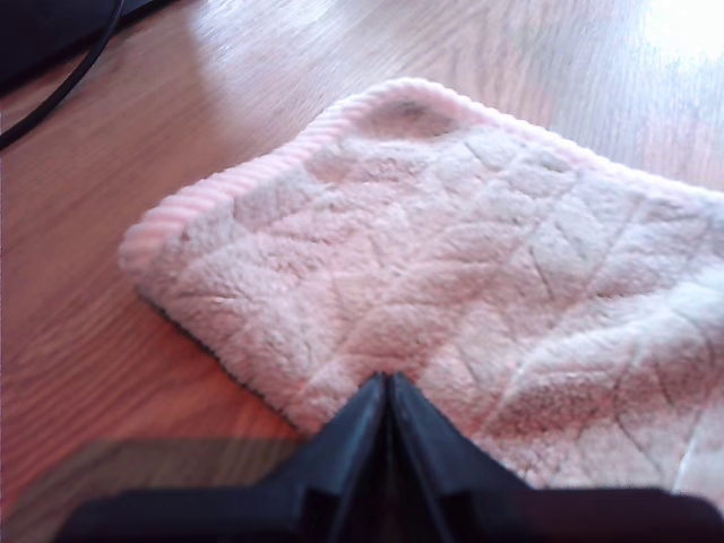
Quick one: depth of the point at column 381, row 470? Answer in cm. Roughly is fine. Its depth is about 12 centimetres.
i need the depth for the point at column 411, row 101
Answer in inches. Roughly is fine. Estimated at 7 inches.
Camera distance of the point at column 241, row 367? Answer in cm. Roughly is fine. About 13 centimetres.
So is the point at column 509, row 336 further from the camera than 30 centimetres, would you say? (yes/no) No.
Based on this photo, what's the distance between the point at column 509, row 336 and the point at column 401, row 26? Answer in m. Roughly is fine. 0.19 metres or so.
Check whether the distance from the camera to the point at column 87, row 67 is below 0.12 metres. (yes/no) No.
